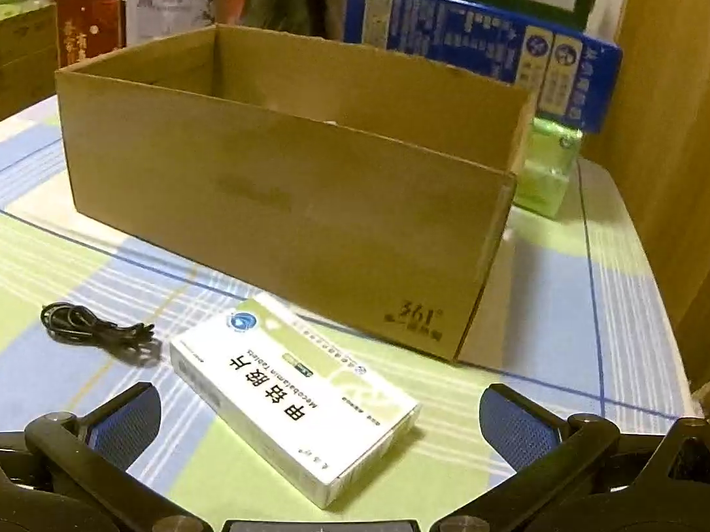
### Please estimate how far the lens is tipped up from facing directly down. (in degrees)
53

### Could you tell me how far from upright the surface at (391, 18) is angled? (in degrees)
0

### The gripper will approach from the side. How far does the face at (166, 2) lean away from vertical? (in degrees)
1

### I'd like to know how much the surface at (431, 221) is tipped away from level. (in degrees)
90

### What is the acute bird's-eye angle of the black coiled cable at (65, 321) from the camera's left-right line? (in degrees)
4

